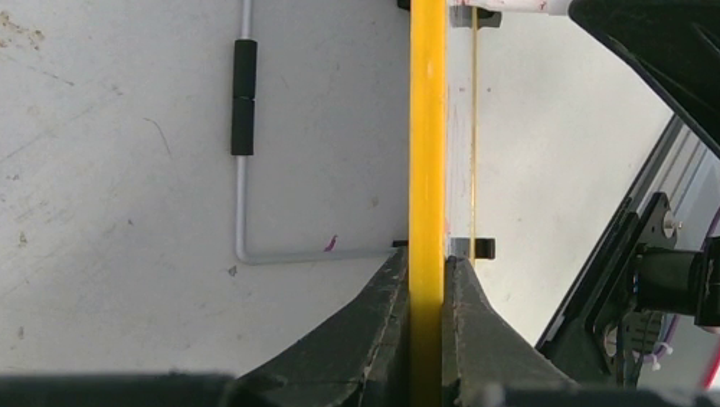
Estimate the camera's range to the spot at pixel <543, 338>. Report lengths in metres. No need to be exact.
0.49
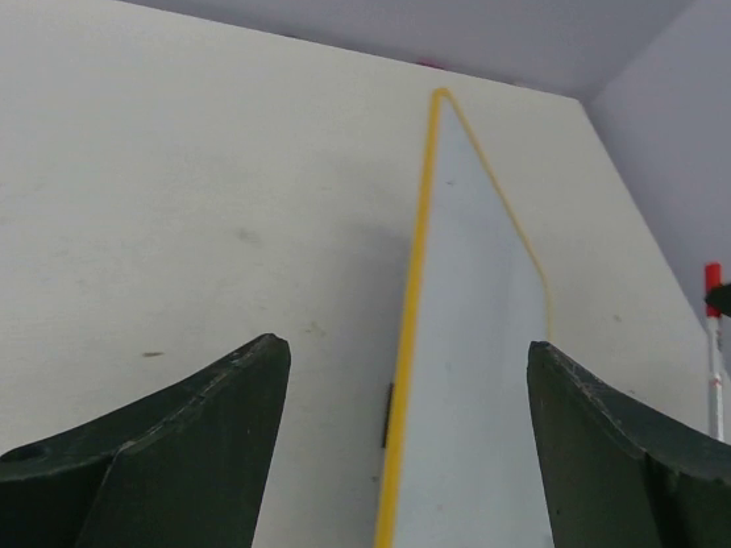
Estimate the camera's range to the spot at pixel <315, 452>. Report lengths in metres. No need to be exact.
0.43
